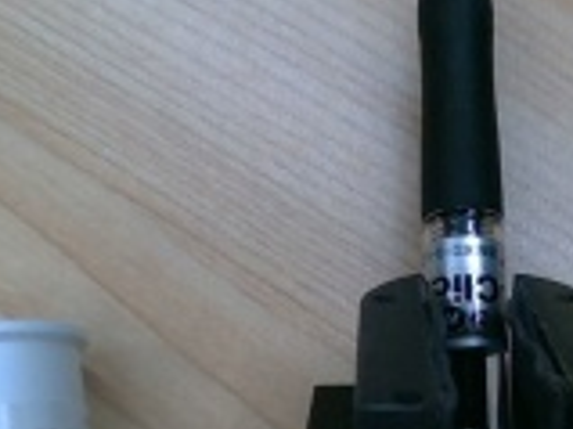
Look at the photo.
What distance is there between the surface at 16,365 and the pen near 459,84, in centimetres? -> 6.5
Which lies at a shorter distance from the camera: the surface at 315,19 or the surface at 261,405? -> surface at 261,405
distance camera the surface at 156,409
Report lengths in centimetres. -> 11.9
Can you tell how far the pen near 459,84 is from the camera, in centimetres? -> 10.0
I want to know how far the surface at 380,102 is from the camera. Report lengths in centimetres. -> 13.5
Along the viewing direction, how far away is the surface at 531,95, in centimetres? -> 13.4
